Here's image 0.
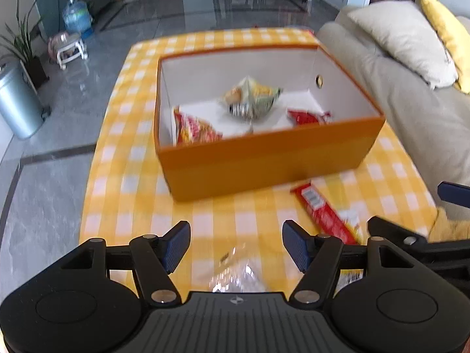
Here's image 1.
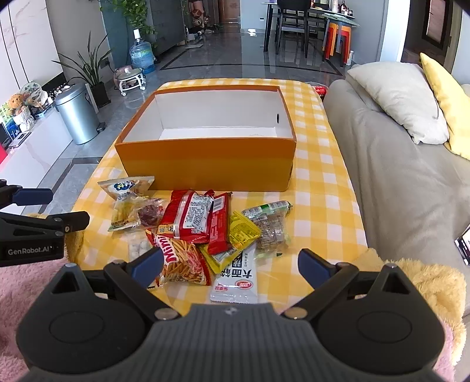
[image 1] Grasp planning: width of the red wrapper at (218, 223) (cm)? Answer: 2.8 cm.
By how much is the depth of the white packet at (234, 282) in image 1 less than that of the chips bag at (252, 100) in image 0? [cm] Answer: 8.6 cm.
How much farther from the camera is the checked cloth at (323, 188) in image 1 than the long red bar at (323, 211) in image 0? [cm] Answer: 9.7 cm.
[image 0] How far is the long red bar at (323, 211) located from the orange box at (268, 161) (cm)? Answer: 9.6 cm.
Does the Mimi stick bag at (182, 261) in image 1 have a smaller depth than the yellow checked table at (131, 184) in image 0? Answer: Yes.
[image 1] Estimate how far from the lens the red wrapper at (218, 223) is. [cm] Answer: 31.3 cm.
